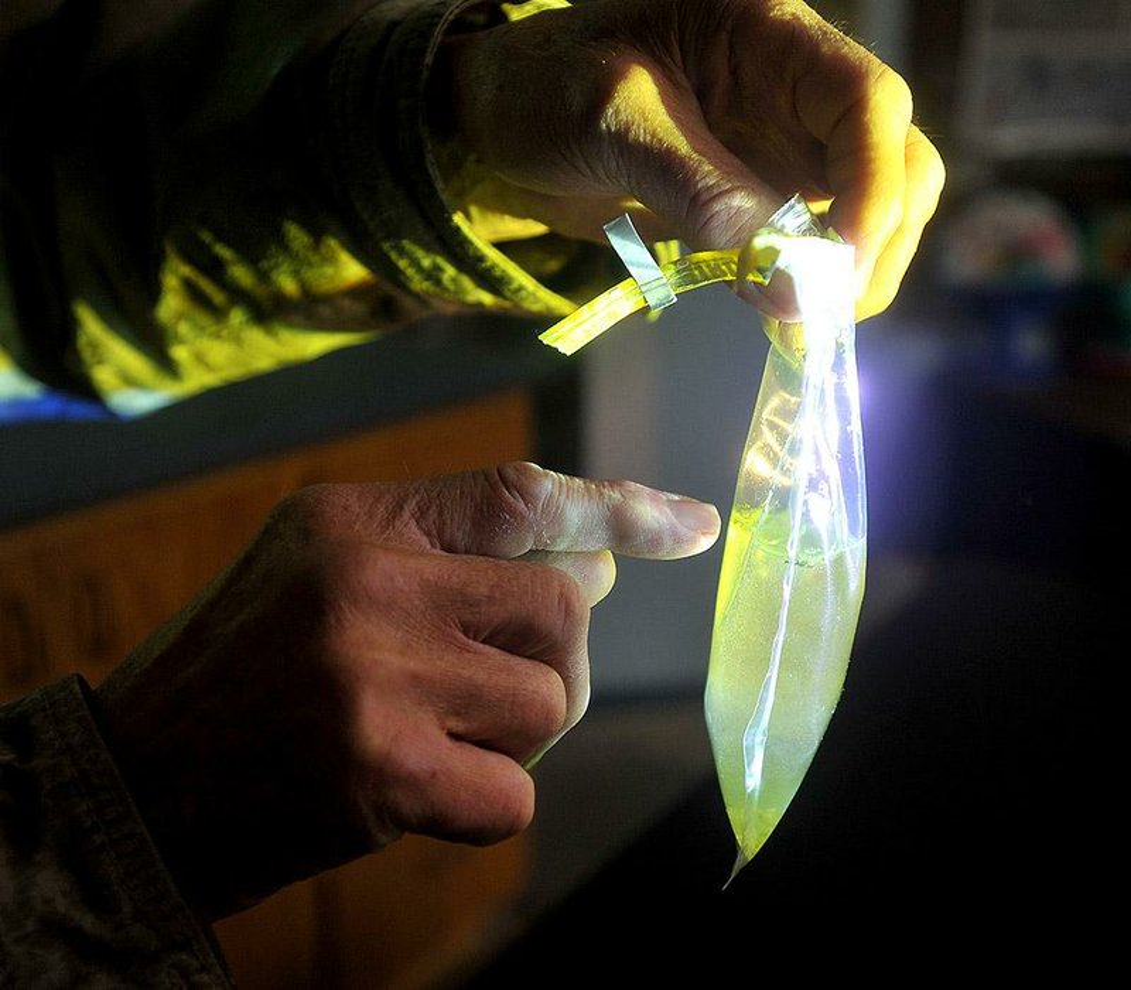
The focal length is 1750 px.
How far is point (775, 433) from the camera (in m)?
0.461
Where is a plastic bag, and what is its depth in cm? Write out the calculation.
Position in the image: (789, 543)
Edges: (733, 877), (806, 210)
Size in pixels = sqrt((806 - 733)^2 + (877 - 210)^2) = 671 px
Physical size: about 17.5 cm
Depth = focal length * physical size / size in pixels = 1750 * 17.5 / 671 = 45.6 cm
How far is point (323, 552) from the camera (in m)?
0.387
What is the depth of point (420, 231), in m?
0.516
